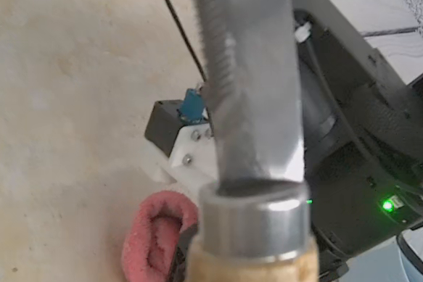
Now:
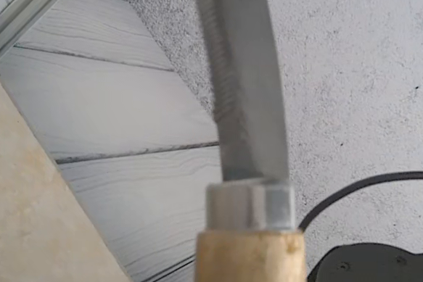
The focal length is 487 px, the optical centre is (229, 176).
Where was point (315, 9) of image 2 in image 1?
out of view
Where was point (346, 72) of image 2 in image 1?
out of view
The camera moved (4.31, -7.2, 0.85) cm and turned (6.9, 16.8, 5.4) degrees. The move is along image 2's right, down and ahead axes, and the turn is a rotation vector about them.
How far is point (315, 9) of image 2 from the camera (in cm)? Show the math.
Same point in image 1: out of view, so can't triangulate
Estimated depth ≈ 66.7 cm
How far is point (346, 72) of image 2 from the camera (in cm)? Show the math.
Same point in image 1: out of view, so can't triangulate
Estimated depth ≈ 66.5 cm
